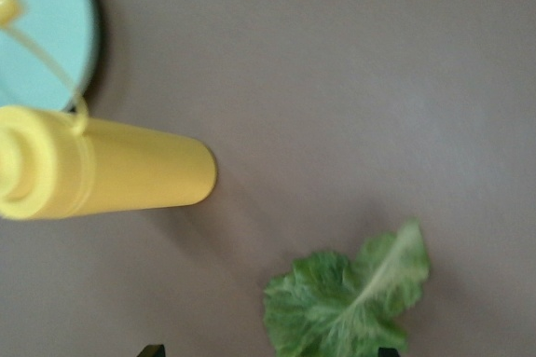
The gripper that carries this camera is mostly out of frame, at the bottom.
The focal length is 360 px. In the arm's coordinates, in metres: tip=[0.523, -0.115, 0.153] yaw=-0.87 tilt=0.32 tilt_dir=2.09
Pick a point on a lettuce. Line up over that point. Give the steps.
Lettuce: pixel (332, 308)
Spot straight below the gripper: (337, 284)
Error right in the picture: about -0.003 m
Error up in the picture: about -0.019 m
Picture right, in the arm's axes = (cos(yaw), sin(yaw)) = (cos(-0.87), sin(-0.87)) = (0.645, -0.764)
Picture up, in the arm's axes = (-sin(yaw), cos(yaw)) = (0.764, 0.645)
Move = error right * picture right + error up * picture up = -0.003 * (0.645, -0.764) + (-0.019) * (0.764, 0.645) = (-0.016, -0.010) m
Target = tip + move = (0.523, -0.115) + (-0.016, -0.010) = (0.507, -0.125) m
Distance to move = sqrt((-0.016)^2 + (-0.010)^2) = 0.019 m
Already lined up (within 0.02 m)? 0.019 < 0.02, so yes
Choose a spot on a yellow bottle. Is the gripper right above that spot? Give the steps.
Yellow bottle: pixel (59, 171)
Spot straight below the gripper: (337, 284)
Error right in the picture: about -0.117 m
Error up in the picture: about 0.088 m
Picture right, in the arm's axes = (cos(yaw), sin(yaw)) = (cos(-0.87), sin(-0.87)) = (0.645, -0.764)
Picture up, in the arm's axes = (-sin(yaw), cos(yaw)) = (0.764, 0.645)
Move = error right * picture right + error up * picture up = -0.117 * (0.645, -0.764) + 0.088 * (0.764, 0.645) = (-0.008, 0.146) m
Target = tip + move = (0.523, -0.115) + (-0.008, 0.146) = (0.515, 0.031) m
Distance to move = sqrt((-0.008)^2 + 0.146^2) = 0.146 m
Lined up (within 0.02 m)? 0.146 >= 0.02, so no
